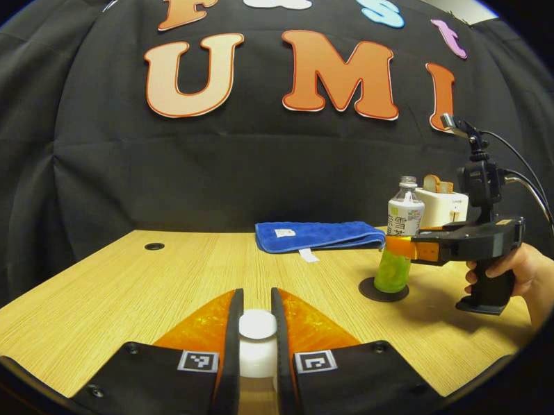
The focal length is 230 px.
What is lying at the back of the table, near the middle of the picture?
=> A folded blue cloth
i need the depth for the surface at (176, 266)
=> 17.7 in
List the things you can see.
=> Table, blue cloth, bottle, white toaster-like object, handheld gripper, hand, cut-out letters, black backdrop, white object in my jaws
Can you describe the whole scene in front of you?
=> I'm looking over a light wooden table with a black cloth backdrop decorated with colourful cut-out letters. My gripper is holding a white object, and a folded blue cloth lies at the back of the table. On the right, a person's hand holds another gripper device next to a bottle of green liquid, with a white toaster-like object behind it.
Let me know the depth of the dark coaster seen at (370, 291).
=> 14.2 in
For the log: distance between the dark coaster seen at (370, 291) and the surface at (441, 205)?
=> 13.4 in
